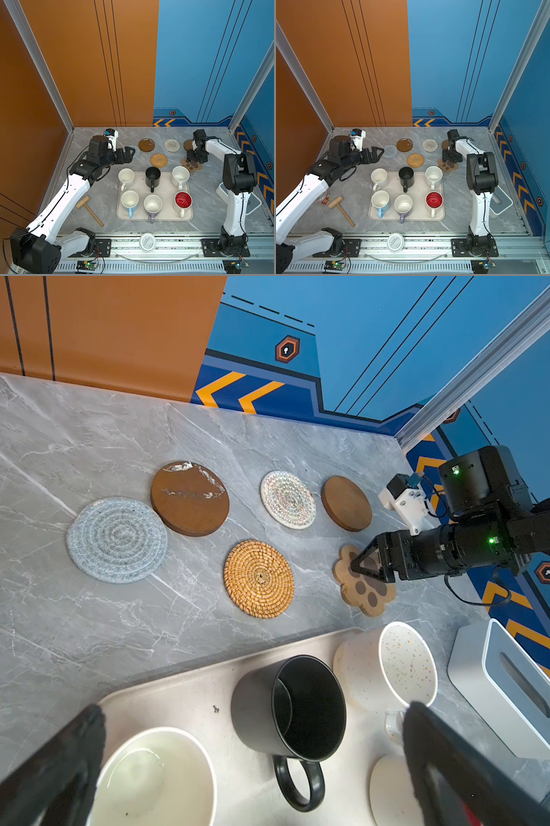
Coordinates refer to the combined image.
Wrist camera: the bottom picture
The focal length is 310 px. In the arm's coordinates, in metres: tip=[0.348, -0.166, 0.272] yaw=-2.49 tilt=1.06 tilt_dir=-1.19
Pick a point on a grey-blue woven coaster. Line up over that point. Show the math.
Grey-blue woven coaster: pixel (117, 539)
Going straight down, the gripper lands at: (155, 735)
Gap right in the picture ≈ -0.056 m
Gap up in the picture ≈ 0.187 m
Picture right, in the arm's axes = (cos(yaw), sin(yaw)) = (cos(-2.49), sin(-2.49)) = (-0.795, -0.606)
Picture up, in the arm's axes = (-sin(yaw), cos(yaw)) = (0.606, -0.795)
Move = gap right · picture right + gap up · picture up = -0.056 · (-0.795, -0.606) + 0.187 · (0.606, -0.795) = (0.158, -0.115) m
New position = tip + move = (0.348, -0.166) + (0.158, -0.115) = (0.506, -0.281) m
Length of the move = √(0.158² + (-0.115)²) = 0.195 m
Lined up already (within 0.02 m)? 0.195 ≥ 0.02, so no
